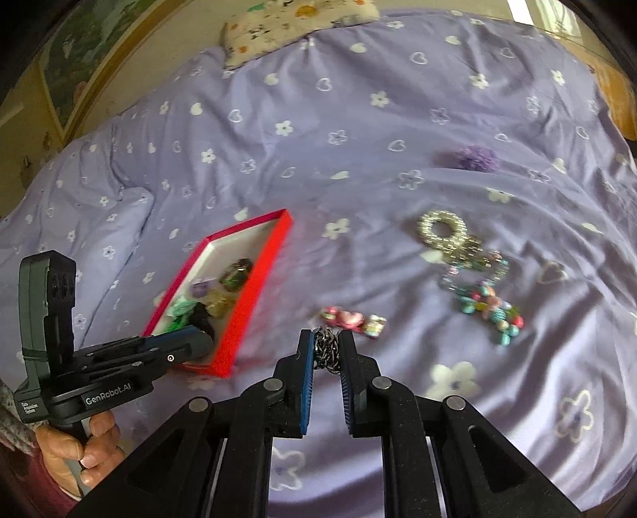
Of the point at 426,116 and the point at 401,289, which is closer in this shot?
the point at 401,289

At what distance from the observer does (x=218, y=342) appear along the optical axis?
273 mm

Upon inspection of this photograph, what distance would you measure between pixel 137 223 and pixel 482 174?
0.974 m

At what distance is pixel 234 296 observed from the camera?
32.6 cm

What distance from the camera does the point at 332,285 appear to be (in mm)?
275

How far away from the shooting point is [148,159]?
62.3cm

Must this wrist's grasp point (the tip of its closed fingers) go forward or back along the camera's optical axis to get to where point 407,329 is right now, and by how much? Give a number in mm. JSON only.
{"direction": "forward", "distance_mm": 71}

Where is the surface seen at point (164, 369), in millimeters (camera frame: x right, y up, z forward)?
(-108, -66, 132)

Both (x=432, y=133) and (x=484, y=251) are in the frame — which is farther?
(x=432, y=133)

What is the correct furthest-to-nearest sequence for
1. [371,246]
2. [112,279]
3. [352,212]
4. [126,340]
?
[112,279] → [352,212] → [371,246] → [126,340]

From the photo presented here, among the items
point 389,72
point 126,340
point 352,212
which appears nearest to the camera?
point 126,340

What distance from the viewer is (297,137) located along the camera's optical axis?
0.534 metres

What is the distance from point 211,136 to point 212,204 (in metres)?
0.201

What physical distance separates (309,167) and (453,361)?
18.26 inches

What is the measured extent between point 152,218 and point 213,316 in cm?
66.8

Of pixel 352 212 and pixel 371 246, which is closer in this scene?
pixel 371 246

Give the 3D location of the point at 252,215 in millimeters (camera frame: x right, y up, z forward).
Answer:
(-152, 123, 499)

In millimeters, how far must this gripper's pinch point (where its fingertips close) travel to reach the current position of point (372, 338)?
91

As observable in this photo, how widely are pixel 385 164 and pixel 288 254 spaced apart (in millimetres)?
248

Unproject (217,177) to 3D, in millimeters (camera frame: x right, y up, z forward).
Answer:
(-293, 266, 595)

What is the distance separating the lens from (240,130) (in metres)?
0.532

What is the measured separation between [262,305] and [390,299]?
0.496 ft

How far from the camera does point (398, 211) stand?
12.52 inches

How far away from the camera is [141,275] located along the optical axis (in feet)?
1.719

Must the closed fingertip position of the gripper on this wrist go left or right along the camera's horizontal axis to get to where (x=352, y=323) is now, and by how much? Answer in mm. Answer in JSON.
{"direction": "right", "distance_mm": 25}

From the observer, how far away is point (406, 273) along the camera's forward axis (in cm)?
24.8

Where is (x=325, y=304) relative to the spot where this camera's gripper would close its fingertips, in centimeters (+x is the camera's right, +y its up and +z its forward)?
(0.1, 0.4, 13.0)
